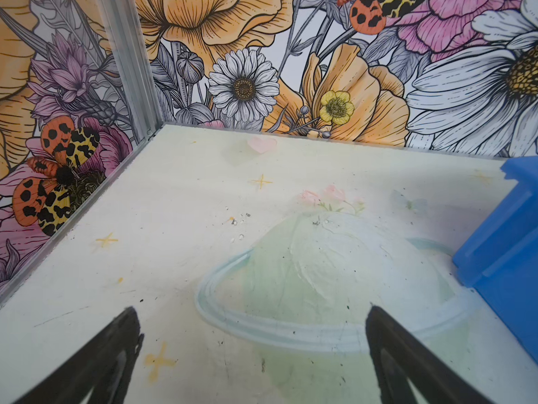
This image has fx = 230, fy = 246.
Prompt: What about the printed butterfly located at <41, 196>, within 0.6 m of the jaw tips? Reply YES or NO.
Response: YES.

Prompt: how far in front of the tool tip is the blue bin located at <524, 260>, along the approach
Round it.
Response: Approx. 0.07 m.

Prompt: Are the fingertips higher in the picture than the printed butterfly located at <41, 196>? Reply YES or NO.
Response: NO.

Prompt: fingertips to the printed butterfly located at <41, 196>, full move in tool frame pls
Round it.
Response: Left 0.26 m, then down 0.05 m, then forward 0.19 m.

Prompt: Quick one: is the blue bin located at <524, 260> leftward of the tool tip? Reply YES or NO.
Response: NO.

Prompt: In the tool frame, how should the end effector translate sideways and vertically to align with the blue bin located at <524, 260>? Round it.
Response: Right 0.21 m, then down 0.04 m.

